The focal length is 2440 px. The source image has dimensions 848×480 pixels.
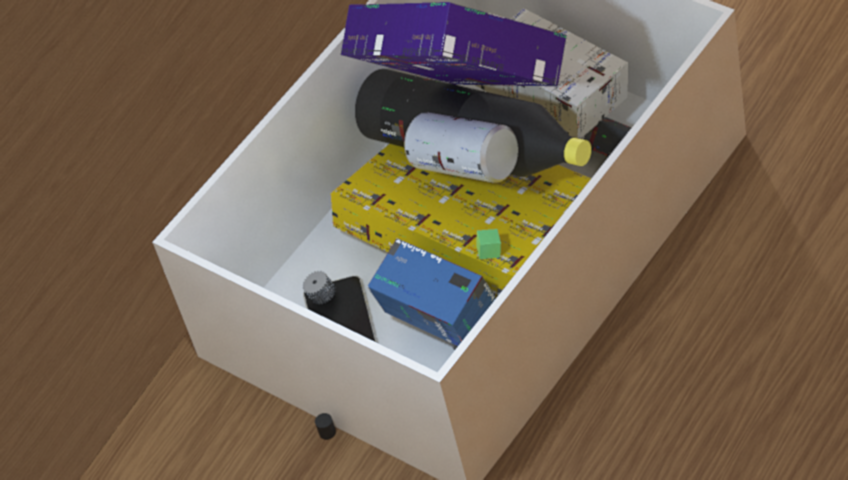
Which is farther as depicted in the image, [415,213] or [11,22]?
[11,22]

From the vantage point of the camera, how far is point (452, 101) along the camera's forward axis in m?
2.874

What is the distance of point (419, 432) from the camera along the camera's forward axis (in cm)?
269.0

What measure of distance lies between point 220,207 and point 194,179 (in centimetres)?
146.6

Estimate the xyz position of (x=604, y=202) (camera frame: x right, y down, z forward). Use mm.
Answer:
(202, -42, 2733)

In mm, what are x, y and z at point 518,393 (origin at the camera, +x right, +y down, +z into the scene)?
(106, 172, 2735)

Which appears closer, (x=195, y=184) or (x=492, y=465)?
(x=492, y=465)

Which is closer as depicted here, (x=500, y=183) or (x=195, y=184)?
(x=500, y=183)

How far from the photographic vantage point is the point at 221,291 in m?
2.735

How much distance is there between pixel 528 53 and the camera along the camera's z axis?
2.733 meters

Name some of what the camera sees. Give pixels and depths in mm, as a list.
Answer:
- cap (325,426): 2792 mm
- gear (319,287): 2903 mm

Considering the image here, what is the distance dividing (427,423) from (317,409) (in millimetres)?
202

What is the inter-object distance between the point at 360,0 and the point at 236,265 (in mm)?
1662

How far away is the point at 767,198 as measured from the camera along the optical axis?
9.605ft

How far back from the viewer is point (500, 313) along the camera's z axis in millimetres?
2621

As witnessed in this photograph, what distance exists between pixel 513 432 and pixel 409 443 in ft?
0.403

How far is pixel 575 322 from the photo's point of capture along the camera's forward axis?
9.152 ft

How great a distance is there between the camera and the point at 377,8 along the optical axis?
9.109ft
